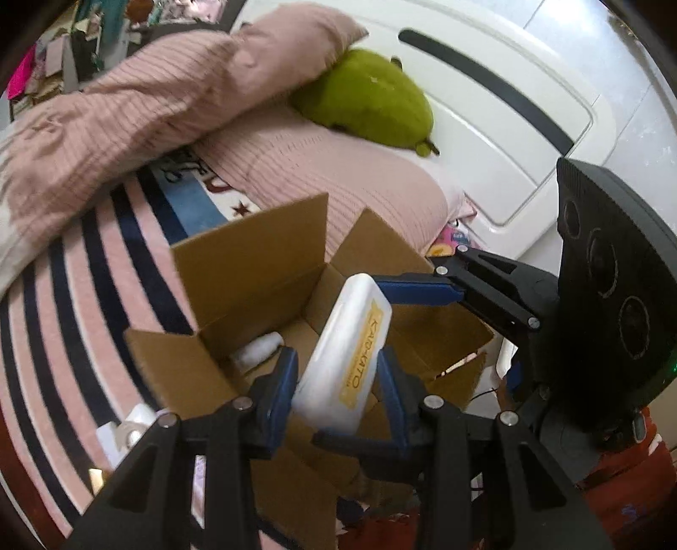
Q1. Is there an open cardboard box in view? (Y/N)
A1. Y

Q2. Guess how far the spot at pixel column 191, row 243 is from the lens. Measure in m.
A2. 0.129

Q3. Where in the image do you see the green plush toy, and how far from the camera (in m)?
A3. column 372, row 97, 0.420 metres

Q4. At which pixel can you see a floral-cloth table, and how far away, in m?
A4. floral-cloth table not visible

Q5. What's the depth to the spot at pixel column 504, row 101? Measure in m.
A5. 0.390

